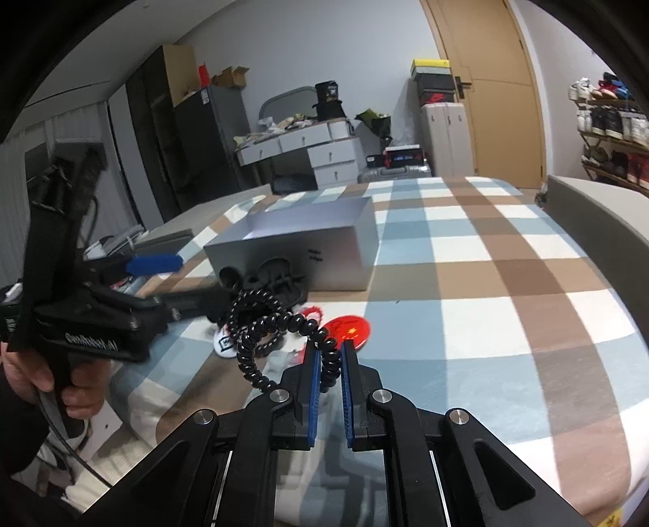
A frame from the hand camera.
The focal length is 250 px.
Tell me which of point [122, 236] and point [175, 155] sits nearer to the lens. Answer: point [122, 236]
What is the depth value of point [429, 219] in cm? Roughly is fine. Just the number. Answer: 34
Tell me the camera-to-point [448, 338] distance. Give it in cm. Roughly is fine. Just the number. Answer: 16
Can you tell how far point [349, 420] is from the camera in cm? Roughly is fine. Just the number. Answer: 7
